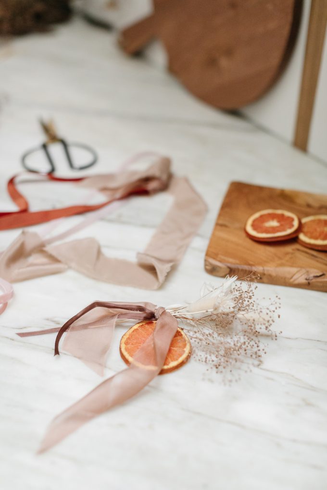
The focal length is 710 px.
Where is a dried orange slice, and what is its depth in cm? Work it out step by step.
Position in the image: (142, 336)
Opposite edges: (121, 339), (190, 354)
Apparent size = √((190 − 121)² + (354 − 339)²) = 71 px
True size ≈ 6.6 cm
Depth = focal length × true size / apparent size = 710 × 6.6 / 71 = 66.0 cm
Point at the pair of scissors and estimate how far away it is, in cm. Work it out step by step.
Position in the image: (66, 147)
Opposite edges: (26, 151), (97, 155)
Apparent size = √((97 − 26)² + (155 − 151)²) = 71 px
True size ≈ 9.5 cm
Depth = focal length × true size / apparent size = 710 × 9.5 / 71 = 95.0 cm
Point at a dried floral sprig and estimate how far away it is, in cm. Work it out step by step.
Position in the image: (229, 324)
Opposite edges: (184, 328), (279, 315)
Apparent size = √((279 − 184)² + (328 − 315)²) = 96 px
True size ≈ 9.1 cm
Depth = focal length × true size / apparent size = 710 × 9.1 / 96 = 67.3 cm
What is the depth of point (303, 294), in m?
0.729
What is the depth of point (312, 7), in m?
0.850
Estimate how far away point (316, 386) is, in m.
0.637
